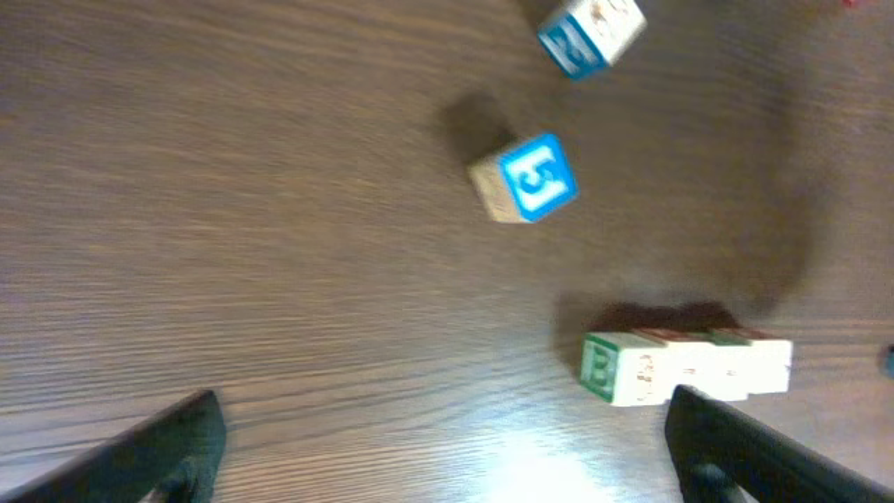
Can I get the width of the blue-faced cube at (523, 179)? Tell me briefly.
Width-wise, the blue-faced cube at (523, 179) comes in at 4.2 centimeters.
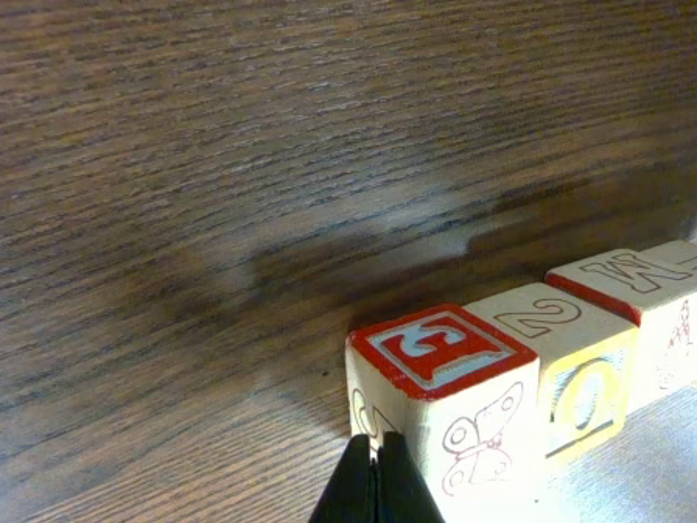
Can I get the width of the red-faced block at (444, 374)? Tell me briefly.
Width-wise, the red-faced block at (444, 374) comes in at 4.0 centimeters.
